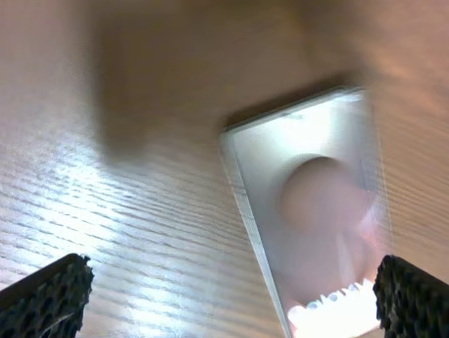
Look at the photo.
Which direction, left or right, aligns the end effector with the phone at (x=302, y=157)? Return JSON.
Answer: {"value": "right"}
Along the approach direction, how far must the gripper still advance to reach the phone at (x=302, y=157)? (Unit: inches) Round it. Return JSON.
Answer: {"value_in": 3}
